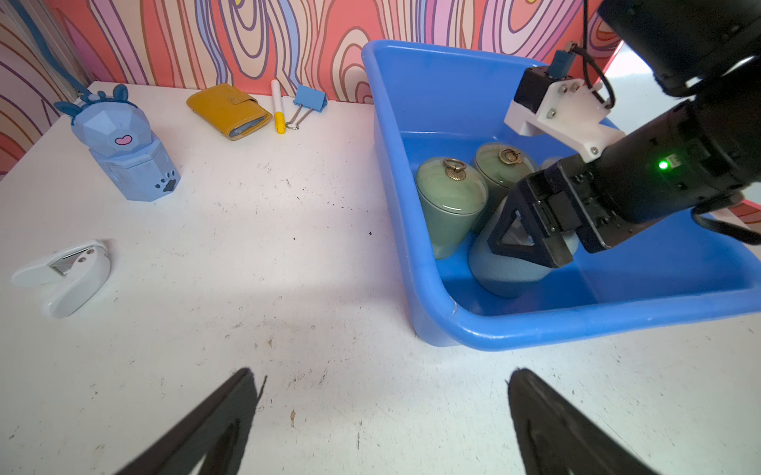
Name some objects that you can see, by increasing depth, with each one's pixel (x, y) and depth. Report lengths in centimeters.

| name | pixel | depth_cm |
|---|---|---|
| blue animal figurine | [119, 136] | 25.7 |
| yellow wallet | [236, 114] | 39.7 |
| yellow white marker | [279, 120] | 41.6 |
| blue binder clip | [314, 99] | 46.3 |

